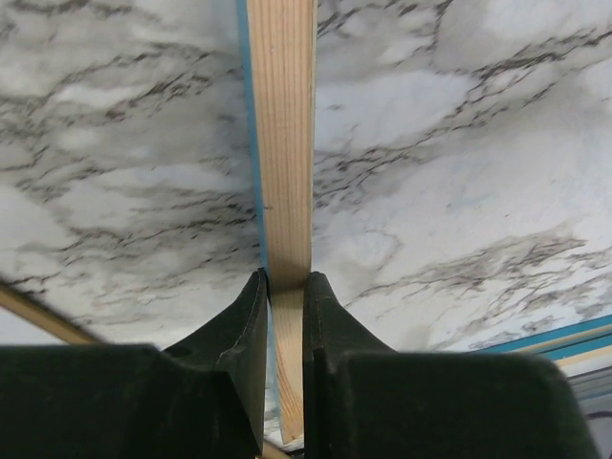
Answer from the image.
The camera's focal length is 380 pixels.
depth at the spot at pixel column 197, row 154: 4.5 in.
viewer distance to the spot at pixel column 345, row 122: 4.8 in.
depth of the spot at pixel column 491, row 246: 7.4 in.
closest between the spot at pixel column 574, row 94 and the spot at pixel column 216, row 77: The spot at pixel column 216, row 77.
depth of the spot at pixel column 303, row 275: 5.3 in.
